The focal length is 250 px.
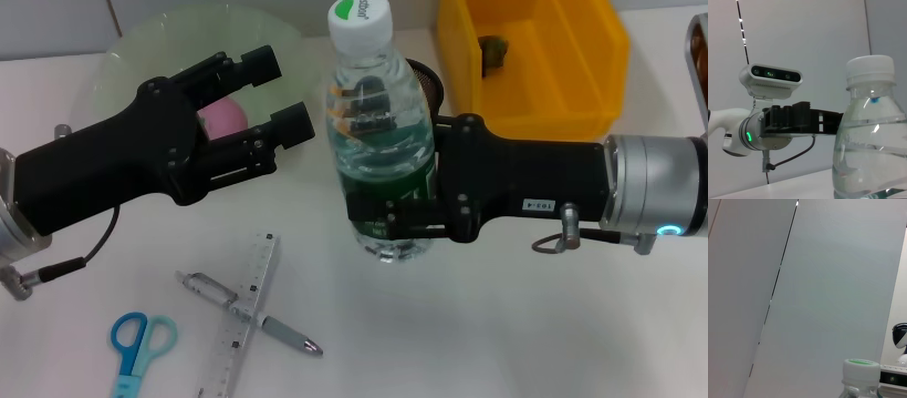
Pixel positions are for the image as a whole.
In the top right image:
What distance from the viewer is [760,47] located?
76.4 centimetres

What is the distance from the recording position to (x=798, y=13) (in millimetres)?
786

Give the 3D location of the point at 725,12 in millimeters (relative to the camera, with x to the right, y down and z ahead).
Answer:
(-237, -250, 739)

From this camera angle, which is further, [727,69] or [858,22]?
[858,22]

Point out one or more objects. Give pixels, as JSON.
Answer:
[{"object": "bottle", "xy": [879, 145]}]

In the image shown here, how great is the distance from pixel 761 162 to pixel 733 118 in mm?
386

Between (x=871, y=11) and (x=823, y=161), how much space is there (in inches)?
20.05

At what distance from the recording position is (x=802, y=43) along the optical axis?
0.795 meters

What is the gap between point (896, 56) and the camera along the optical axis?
2.346 ft

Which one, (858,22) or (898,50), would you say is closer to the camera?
(898,50)

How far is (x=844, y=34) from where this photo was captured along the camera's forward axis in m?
0.831

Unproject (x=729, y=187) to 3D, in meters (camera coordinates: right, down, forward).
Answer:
(-0.227, 0.257, 0.746)

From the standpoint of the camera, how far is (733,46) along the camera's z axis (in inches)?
29.36

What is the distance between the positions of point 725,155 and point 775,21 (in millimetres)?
424

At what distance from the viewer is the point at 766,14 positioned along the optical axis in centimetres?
76.3

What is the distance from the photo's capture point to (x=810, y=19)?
2.617 feet

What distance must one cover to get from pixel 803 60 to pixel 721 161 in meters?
0.388
